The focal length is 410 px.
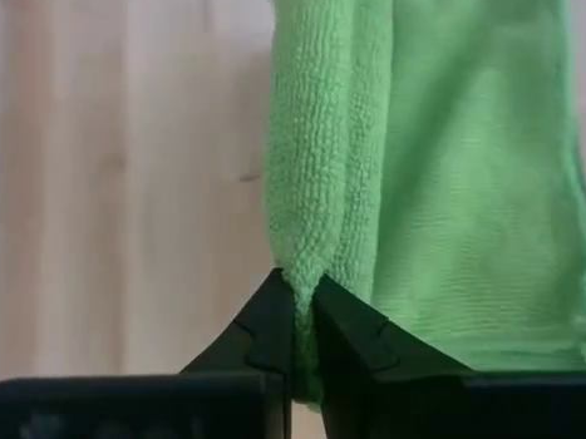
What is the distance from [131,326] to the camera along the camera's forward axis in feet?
0.58

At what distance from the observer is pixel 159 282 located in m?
0.18

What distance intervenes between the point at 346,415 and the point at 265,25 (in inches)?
7.04

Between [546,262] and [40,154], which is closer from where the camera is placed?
[546,262]

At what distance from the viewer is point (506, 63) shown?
170 millimetres

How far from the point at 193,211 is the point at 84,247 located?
5.7cm

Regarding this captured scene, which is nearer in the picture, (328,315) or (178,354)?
(328,315)

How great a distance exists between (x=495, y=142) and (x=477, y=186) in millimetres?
20

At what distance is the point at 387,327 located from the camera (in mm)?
74

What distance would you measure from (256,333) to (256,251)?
0.11 m

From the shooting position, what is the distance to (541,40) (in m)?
0.17

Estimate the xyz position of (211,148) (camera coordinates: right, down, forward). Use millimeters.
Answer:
(-38, -33, 188)

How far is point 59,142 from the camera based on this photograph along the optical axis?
0.655ft

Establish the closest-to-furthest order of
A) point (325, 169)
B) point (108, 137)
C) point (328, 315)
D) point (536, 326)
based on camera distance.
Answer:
point (328, 315) < point (325, 169) < point (536, 326) < point (108, 137)

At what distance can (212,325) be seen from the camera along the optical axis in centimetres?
17.4

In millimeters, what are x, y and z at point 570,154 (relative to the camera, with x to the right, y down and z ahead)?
(107, -25, 163)

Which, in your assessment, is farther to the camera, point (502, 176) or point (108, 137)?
point (108, 137)

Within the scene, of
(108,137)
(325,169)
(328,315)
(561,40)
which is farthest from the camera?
(108,137)

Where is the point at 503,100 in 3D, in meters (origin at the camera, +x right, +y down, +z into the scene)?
(0.084, -0.048, 0.167)

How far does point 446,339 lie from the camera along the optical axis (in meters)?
0.15

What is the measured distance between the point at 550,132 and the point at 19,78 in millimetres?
256

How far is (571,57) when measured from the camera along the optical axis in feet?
0.57

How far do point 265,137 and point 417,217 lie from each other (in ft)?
0.25
